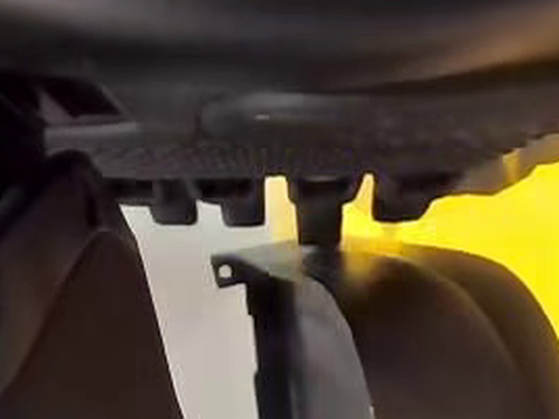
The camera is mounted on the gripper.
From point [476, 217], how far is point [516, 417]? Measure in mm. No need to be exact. 126
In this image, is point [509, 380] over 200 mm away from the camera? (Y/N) N
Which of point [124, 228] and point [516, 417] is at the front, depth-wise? point [124, 228]
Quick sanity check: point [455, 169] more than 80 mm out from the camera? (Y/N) Y
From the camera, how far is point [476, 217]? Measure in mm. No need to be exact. 229
